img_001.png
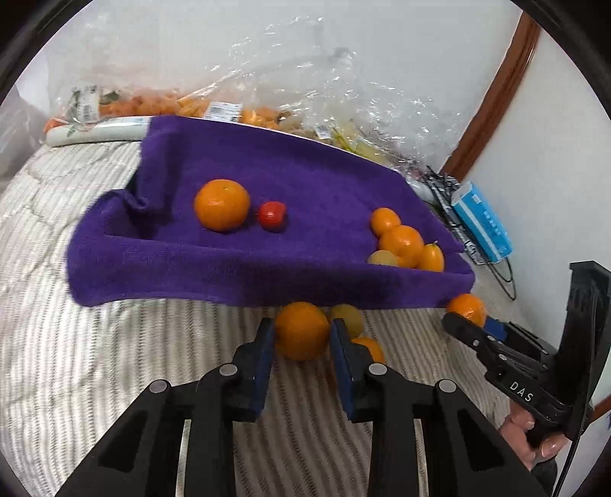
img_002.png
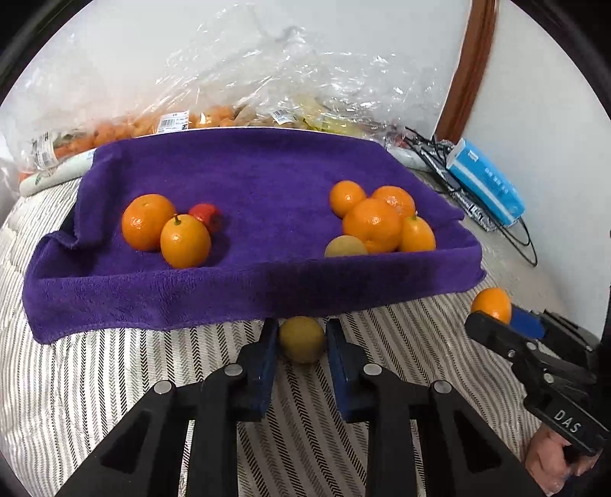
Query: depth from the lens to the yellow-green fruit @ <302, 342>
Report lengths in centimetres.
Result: Looking through the camera, the yellow-green fruit @ <302, 342> is about 10.8 cm away.
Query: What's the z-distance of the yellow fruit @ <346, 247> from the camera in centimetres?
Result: The estimated depth of the yellow fruit @ <346, 247> from the camera is 14.1 cm.
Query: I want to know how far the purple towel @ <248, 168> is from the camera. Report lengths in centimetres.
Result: Along the camera's viewing axis, the purple towel @ <248, 168> is 22.9 cm out.
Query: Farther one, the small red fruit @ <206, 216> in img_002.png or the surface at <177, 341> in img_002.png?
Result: Between the small red fruit @ <206, 216> in img_002.png and the surface at <177, 341> in img_002.png, the object deeper in the scene is the small red fruit @ <206, 216> in img_002.png.
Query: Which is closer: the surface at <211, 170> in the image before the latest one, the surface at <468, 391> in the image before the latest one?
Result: In the comparison between the surface at <211, 170> in the image before the latest one and the surface at <468, 391> in the image before the latest one, the closer to the camera is the surface at <468, 391> in the image before the latest one.
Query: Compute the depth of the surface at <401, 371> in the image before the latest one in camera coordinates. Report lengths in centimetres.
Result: The distance from the camera to the surface at <401, 371> in the image before the latest one is 15.2 cm.
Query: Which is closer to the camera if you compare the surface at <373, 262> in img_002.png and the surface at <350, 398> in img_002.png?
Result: Between the surface at <373, 262> in img_002.png and the surface at <350, 398> in img_002.png, the one closer to the camera is the surface at <350, 398> in img_002.png.
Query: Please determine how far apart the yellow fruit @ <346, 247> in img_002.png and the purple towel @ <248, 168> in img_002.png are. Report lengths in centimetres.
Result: Taking depth into account, the yellow fruit @ <346, 247> in img_002.png and the purple towel @ <248, 168> in img_002.png are 15.1 cm apart.
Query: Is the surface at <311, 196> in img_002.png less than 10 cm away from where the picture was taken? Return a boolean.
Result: false
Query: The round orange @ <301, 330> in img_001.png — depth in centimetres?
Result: The camera is separated from the round orange @ <301, 330> in img_001.png by 11.8 cm.
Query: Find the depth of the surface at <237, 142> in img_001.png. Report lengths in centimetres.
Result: The z-distance from the camera to the surface at <237, 142> in img_001.png is 24.1 cm.
